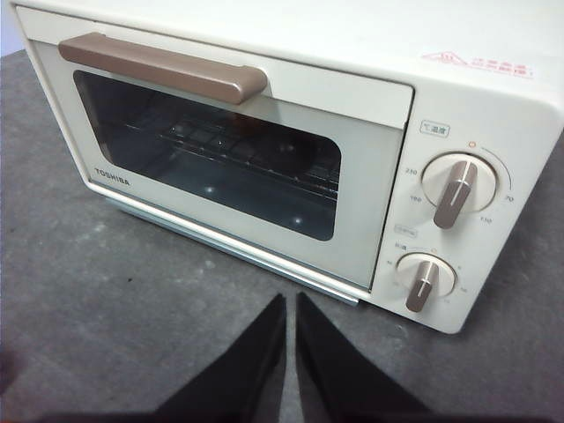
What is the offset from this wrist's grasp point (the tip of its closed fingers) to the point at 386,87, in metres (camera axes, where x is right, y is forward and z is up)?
(0.046, 0.069, 0.089)

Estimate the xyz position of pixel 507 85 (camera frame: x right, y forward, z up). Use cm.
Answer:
(9.3, 17.1, 5.4)

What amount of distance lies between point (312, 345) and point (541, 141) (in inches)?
5.82

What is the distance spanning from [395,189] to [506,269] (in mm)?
199

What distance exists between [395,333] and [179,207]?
21.0 cm

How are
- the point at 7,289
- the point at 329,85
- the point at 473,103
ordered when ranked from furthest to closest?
the point at 7,289 > the point at 329,85 > the point at 473,103

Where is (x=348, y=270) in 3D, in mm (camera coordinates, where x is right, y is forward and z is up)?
(44, 294, -44)

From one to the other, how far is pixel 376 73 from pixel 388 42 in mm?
30

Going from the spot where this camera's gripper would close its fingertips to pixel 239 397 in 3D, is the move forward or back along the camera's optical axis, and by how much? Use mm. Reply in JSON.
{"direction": "back", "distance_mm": 54}

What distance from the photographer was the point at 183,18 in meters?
0.238

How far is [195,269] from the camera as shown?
35.6cm

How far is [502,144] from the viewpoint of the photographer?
0.596 feet

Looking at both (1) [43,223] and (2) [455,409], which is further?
(1) [43,223]

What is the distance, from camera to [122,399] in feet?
0.895

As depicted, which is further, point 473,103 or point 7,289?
point 7,289

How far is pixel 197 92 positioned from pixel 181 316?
186 millimetres

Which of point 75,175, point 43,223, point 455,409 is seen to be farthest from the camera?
point 75,175

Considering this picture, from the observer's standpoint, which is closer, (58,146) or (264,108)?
(264,108)

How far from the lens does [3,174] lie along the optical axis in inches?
18.02

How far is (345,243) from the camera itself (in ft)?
0.908

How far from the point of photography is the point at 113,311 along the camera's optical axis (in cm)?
32.4

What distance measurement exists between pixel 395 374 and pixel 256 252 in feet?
0.456

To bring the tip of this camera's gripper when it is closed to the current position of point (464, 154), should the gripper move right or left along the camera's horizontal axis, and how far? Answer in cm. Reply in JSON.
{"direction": "right", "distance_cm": 8.4}

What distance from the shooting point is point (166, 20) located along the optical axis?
0.234 metres

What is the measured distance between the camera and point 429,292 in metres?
0.239

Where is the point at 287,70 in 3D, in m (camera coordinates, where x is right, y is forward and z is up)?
(-0.001, 0.212, 0.075)

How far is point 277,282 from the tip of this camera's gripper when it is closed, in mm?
225
